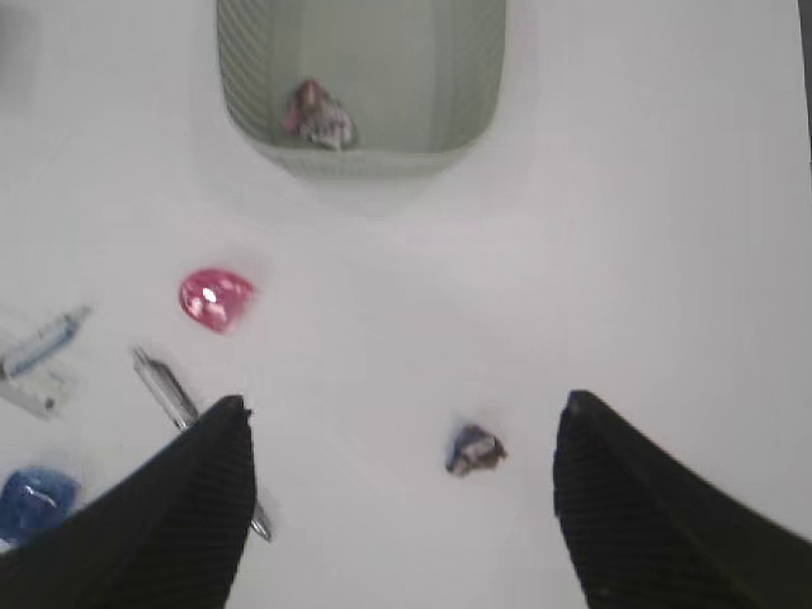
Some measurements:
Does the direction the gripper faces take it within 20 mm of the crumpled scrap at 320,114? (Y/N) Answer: N
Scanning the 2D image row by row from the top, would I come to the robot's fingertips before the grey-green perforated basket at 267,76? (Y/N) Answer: N.
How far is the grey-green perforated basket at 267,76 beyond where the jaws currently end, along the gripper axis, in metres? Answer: It's 0.333 m.
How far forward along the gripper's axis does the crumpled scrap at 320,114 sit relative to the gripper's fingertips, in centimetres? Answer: Looks like 31.9 cm.
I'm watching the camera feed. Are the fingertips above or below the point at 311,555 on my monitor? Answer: In the shot, the fingertips are above the point at 311,555.
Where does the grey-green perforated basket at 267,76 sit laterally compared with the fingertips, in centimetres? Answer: Best guess: 8.3 cm to the left.
